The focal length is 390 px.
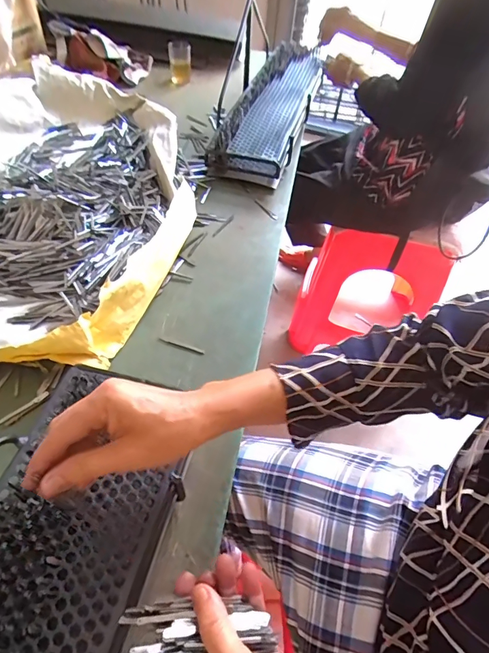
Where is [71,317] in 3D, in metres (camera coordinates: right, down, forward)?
(-0.231, -0.012, 0.524)

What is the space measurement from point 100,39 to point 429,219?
1.017 m

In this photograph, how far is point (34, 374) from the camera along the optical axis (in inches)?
19.22

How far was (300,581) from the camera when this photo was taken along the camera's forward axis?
0.410 meters

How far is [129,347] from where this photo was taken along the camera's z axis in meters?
0.521

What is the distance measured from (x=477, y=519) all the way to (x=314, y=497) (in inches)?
7.61

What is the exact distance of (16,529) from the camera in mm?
312

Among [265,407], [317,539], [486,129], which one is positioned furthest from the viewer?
[486,129]

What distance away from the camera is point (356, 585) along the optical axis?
0.387 m

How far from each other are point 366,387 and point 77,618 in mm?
280

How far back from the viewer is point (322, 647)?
37.2cm

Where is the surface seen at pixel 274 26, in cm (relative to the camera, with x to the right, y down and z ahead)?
(15.7, -158.5, 206.9)

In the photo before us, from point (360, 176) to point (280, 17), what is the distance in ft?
5.652

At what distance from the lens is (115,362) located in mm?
508

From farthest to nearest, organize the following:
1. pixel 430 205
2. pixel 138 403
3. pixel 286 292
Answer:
1. pixel 286 292
2. pixel 430 205
3. pixel 138 403

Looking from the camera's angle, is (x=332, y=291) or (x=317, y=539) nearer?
(x=317, y=539)

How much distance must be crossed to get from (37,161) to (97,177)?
0.170 meters

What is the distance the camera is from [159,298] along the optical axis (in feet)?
1.904

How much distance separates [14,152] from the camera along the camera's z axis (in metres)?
0.819

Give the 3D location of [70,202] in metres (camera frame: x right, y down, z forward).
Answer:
(-0.283, -0.202, 0.636)

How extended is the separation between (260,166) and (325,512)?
2.046 ft

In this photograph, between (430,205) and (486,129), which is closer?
(486,129)
